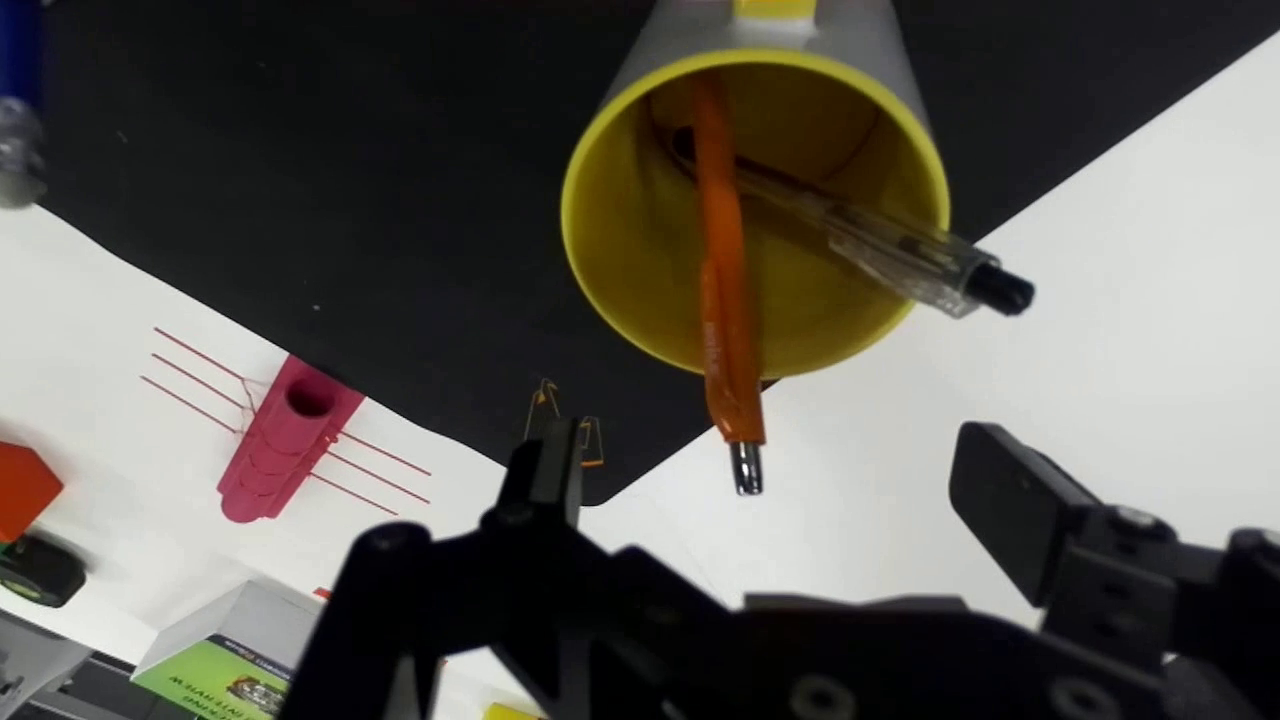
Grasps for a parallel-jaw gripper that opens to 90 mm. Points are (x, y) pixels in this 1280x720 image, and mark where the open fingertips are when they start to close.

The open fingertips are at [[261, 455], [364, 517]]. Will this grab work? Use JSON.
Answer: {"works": false, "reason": "finger_hits_object"}

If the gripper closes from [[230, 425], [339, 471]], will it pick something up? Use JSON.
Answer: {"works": true}

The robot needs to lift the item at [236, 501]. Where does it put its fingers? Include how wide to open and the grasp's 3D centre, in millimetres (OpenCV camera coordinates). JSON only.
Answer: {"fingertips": [[240, 429], [327, 472]], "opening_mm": 55, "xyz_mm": [-208, 56, 414]}

